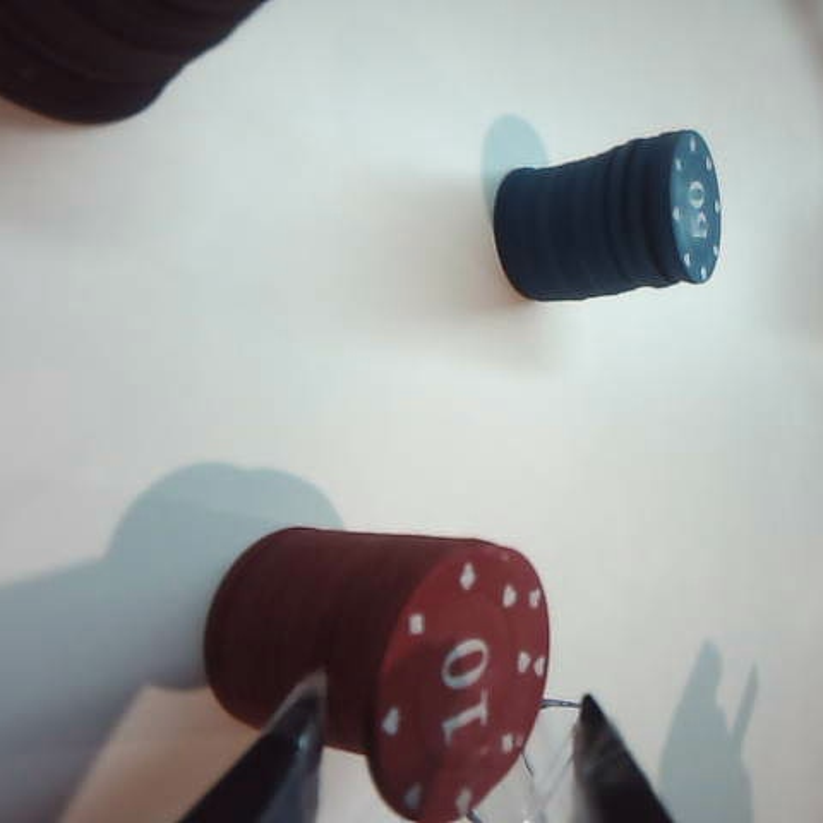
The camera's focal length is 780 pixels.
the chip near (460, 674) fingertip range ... 0.9 inches
